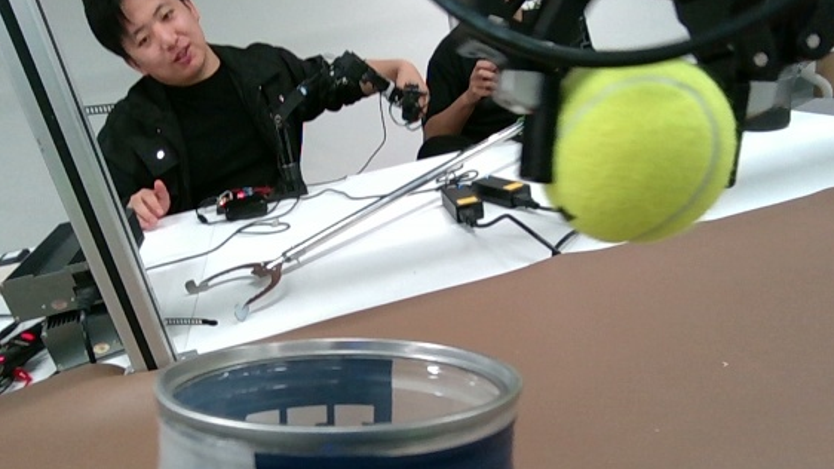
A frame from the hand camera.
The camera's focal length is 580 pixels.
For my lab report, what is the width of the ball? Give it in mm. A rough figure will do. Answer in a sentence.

The ball is roughly 67 mm across.

